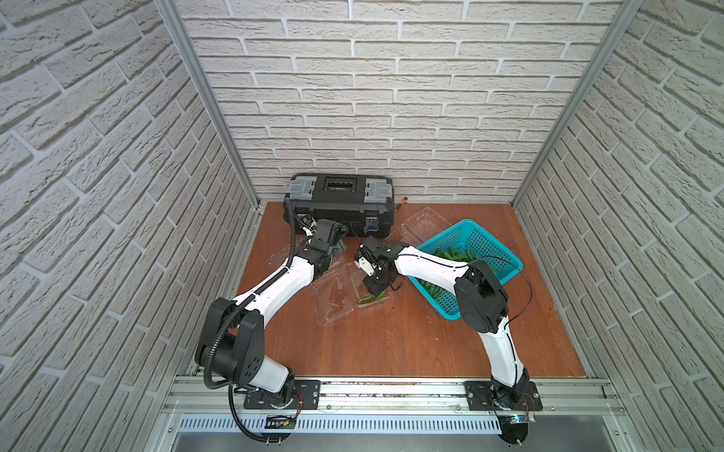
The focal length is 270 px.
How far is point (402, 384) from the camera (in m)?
0.785
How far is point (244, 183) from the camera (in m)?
1.149
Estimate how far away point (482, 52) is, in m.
0.808
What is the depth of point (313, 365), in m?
0.809
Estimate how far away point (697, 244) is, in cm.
56.3
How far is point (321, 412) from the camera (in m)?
0.737
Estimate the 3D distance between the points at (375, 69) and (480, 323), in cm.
77.1
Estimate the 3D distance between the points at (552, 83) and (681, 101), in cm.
35.2
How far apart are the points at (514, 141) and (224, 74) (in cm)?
103.1
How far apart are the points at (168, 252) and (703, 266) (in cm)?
123.3
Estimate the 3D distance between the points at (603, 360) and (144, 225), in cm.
130.1
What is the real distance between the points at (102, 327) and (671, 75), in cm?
134.4
